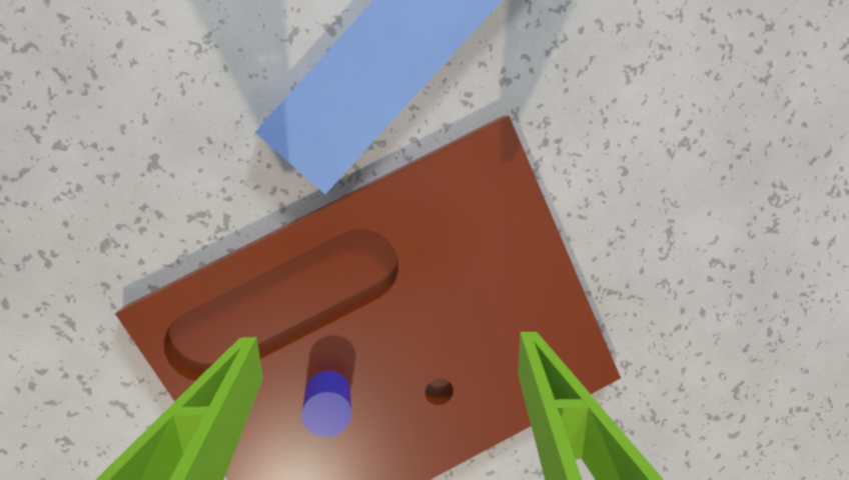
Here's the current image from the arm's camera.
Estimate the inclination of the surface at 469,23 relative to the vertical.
90 deg

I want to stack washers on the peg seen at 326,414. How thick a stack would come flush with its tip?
1.7 centimeters

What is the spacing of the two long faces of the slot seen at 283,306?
2.8 centimeters

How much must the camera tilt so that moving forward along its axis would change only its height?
15 deg

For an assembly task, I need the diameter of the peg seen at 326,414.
1.7 centimeters

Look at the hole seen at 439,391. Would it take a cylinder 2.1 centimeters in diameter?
no

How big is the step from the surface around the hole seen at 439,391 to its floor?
0.6 centimeters

